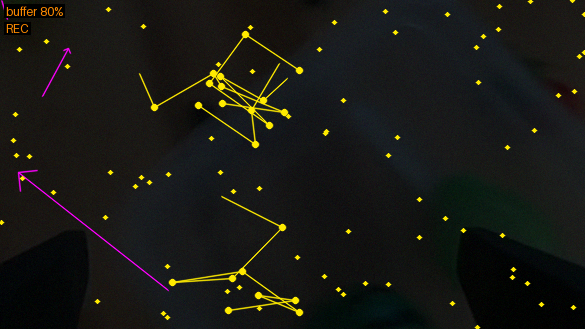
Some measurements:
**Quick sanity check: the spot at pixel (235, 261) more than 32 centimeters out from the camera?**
no

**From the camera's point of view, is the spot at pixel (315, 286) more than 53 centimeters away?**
no

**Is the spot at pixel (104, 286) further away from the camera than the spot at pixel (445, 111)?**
no

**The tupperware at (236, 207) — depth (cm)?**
In this image, the depth of the tupperware at (236, 207) is roughly 25.9 centimeters.

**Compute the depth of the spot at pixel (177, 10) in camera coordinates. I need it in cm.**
The distance between the lens and the spot at pixel (177, 10) is 27.6 centimeters.

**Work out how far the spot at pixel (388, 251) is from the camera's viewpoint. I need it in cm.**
The range from the camera to the spot at pixel (388, 251) is 26.5 centimeters.

